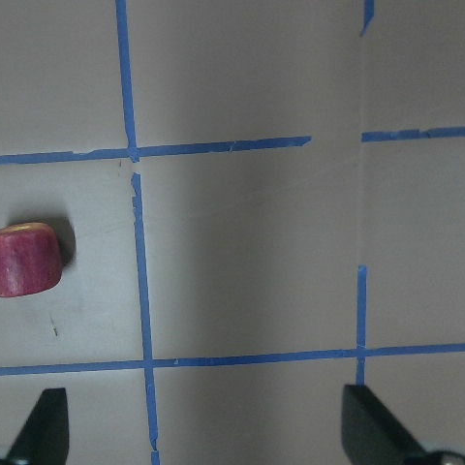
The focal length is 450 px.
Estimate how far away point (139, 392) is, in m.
0.52
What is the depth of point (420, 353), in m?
0.51
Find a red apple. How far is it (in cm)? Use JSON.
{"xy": [23, 265], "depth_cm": 42.3}
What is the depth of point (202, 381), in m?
0.52
